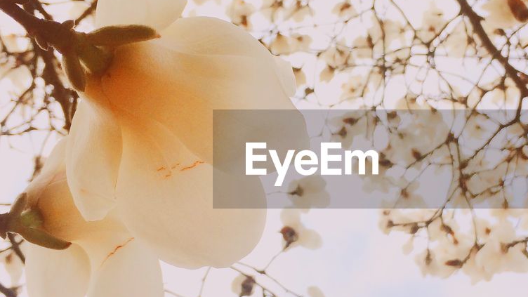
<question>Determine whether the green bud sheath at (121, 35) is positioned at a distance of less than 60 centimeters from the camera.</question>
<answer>yes</answer>
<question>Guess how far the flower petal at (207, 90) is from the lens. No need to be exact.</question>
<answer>25 centimeters</answer>
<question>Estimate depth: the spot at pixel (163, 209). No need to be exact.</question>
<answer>25 centimeters</answer>
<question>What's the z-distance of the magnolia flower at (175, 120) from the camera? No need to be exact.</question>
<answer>25 centimeters</answer>
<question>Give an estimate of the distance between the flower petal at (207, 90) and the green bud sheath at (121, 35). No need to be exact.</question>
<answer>3 centimeters</answer>
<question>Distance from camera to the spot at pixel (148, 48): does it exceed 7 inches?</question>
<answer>yes</answer>
